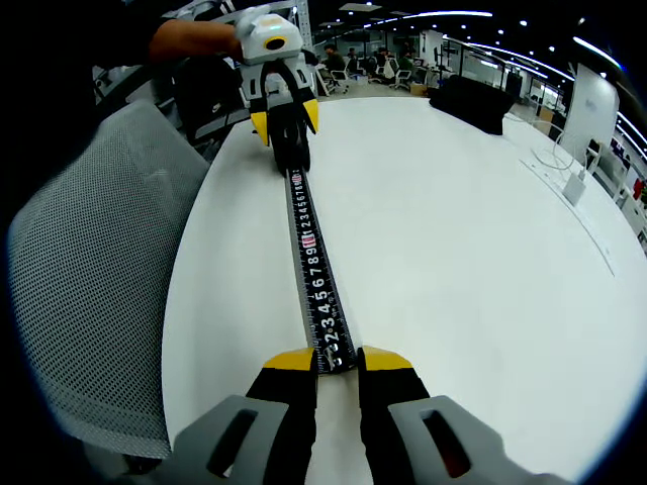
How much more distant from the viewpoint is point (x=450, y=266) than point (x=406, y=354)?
38 mm
